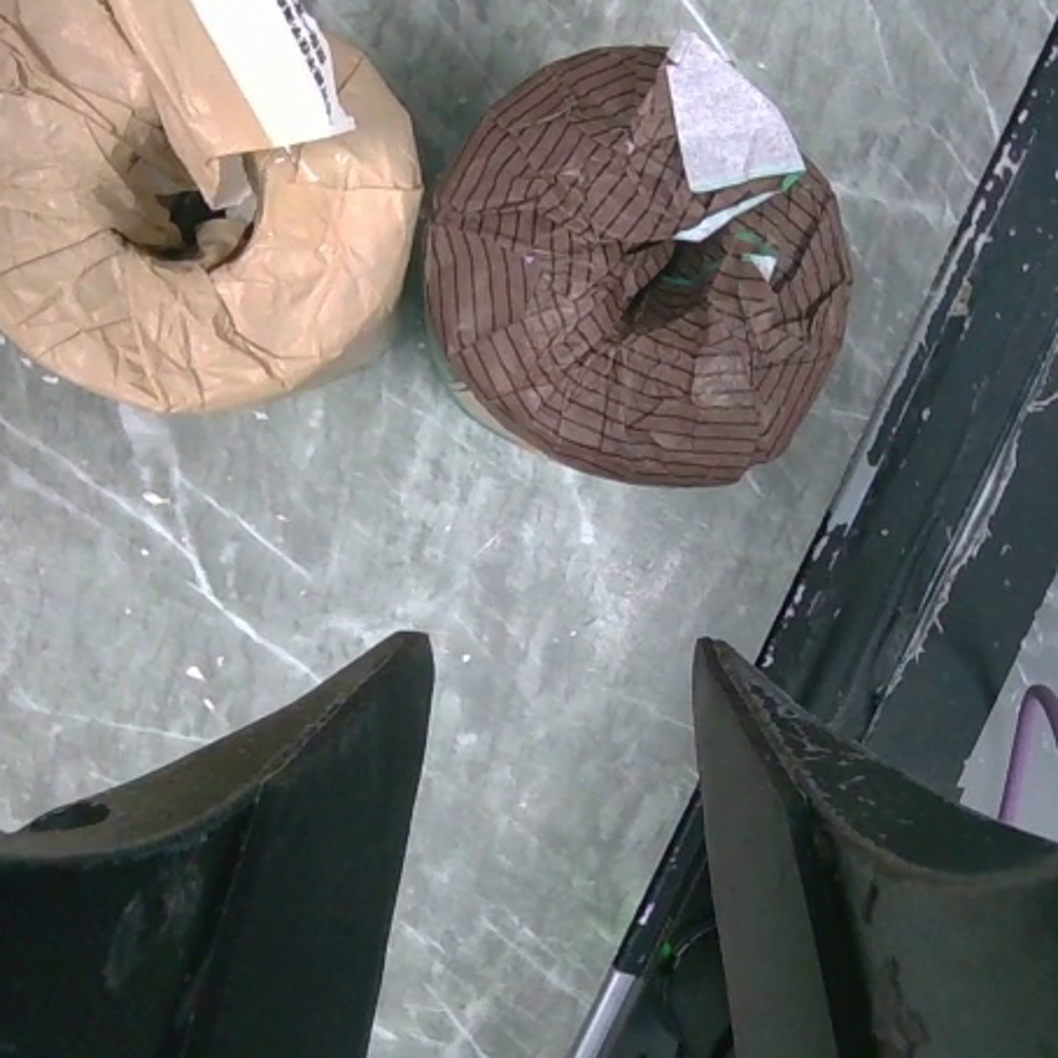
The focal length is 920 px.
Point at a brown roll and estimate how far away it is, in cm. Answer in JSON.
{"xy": [649, 357], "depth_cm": 23.4}
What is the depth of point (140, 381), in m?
0.221
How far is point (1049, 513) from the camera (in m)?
0.415
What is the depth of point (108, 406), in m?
0.323
